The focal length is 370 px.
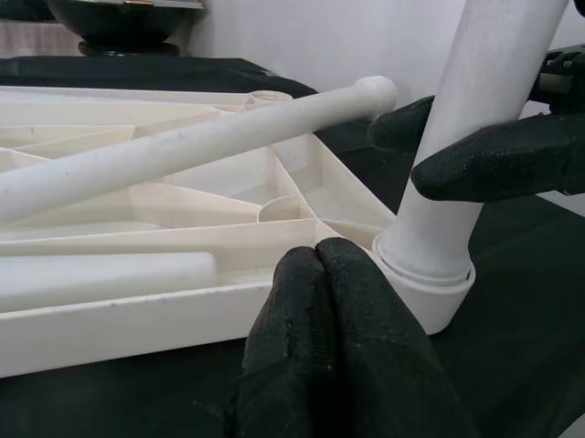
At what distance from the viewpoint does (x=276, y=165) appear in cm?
30.5

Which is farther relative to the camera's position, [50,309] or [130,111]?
[130,111]

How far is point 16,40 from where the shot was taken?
95.7 cm

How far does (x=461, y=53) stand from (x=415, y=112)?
49 mm

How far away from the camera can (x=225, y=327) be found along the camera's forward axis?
0.620ft

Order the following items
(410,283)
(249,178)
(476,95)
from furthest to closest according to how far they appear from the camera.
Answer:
(249,178)
(410,283)
(476,95)

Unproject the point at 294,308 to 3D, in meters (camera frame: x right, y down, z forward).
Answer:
(0.000, 0.016, 0.065)

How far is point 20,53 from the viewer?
0.97 meters

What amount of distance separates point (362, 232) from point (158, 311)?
0.407 ft

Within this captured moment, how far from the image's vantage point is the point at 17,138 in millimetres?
283

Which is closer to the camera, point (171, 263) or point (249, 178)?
point (171, 263)

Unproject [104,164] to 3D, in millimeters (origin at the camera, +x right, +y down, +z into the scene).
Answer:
(-106, -31, 204)

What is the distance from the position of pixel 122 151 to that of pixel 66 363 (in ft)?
0.37

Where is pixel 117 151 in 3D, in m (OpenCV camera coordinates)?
(-0.101, -0.039, 0.208)

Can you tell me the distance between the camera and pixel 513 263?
29.1cm

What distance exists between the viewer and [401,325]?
0.06 m

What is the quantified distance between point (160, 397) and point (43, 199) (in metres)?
0.12

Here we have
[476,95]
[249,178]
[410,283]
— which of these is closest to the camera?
[476,95]

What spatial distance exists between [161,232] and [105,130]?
0.15 metres

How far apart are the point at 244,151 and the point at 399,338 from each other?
0.22 meters

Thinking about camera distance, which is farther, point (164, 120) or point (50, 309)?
point (164, 120)

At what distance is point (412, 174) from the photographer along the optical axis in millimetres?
129

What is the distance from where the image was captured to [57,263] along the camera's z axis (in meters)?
0.17
